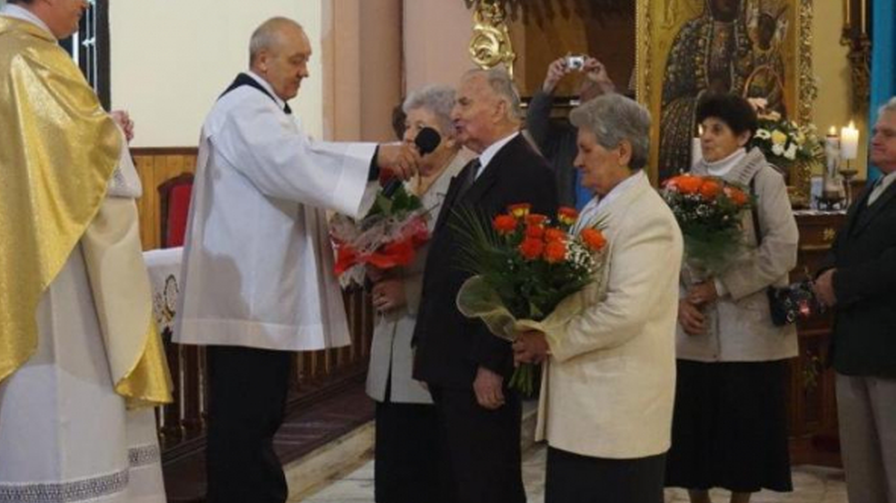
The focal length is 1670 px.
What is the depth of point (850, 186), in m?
7.74
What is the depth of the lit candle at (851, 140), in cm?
754.7
